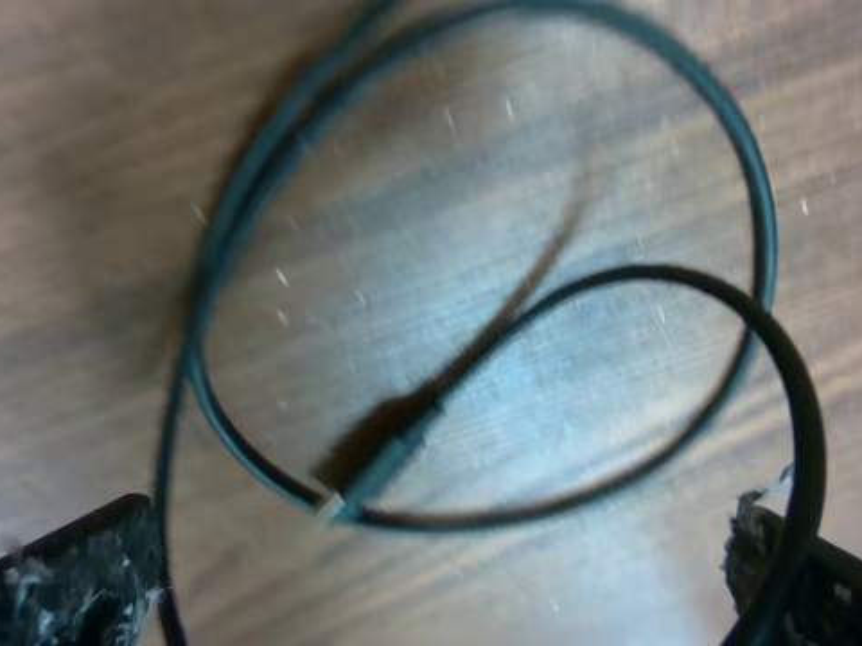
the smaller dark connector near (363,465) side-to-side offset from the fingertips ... Left by 2.5cm.
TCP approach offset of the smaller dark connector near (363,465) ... 6.4cm.
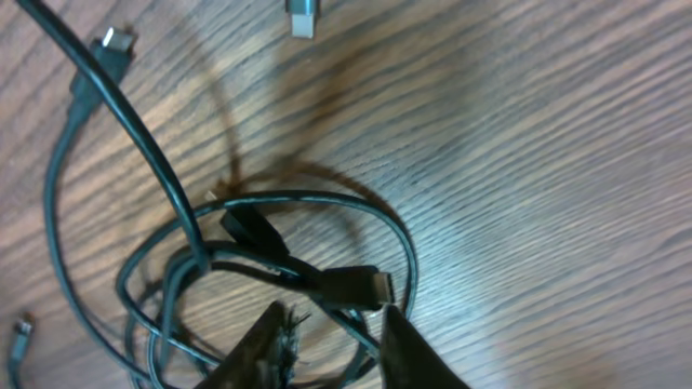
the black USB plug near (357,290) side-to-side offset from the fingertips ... Right by 0.4cm.
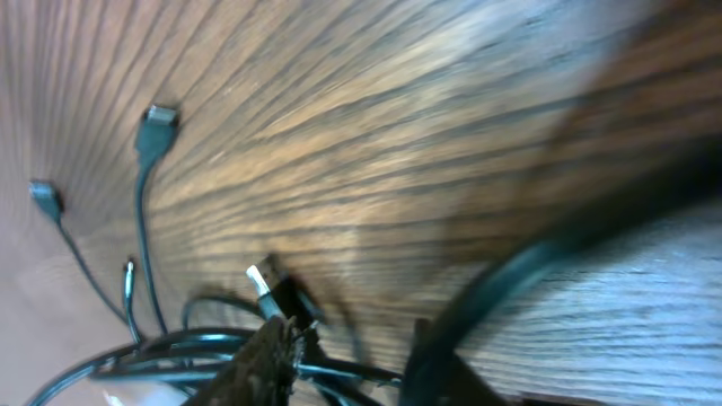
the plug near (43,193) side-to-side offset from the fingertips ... Left by 23.6cm.
